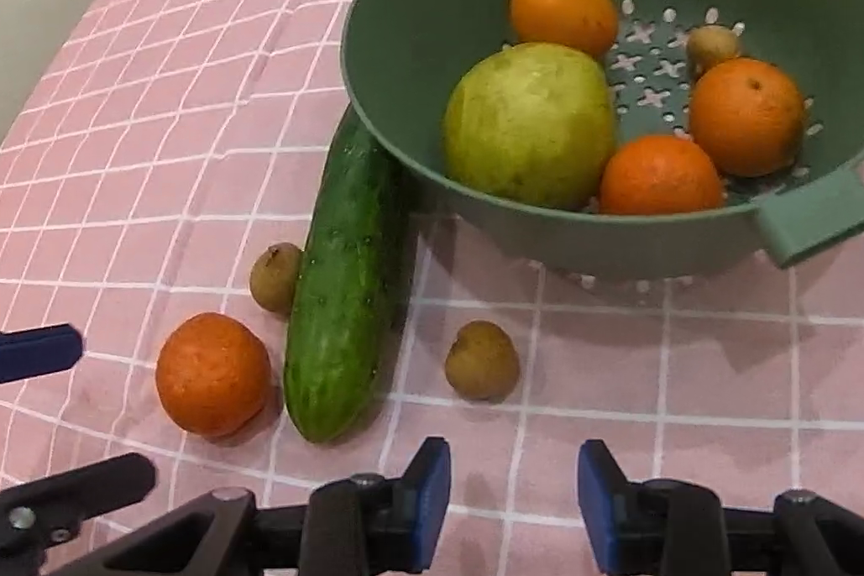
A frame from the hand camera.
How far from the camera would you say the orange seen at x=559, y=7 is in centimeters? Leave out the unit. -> 22.1
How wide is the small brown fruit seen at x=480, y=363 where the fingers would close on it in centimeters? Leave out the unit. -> 2.4
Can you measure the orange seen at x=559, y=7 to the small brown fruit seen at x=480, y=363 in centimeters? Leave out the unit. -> 13.6
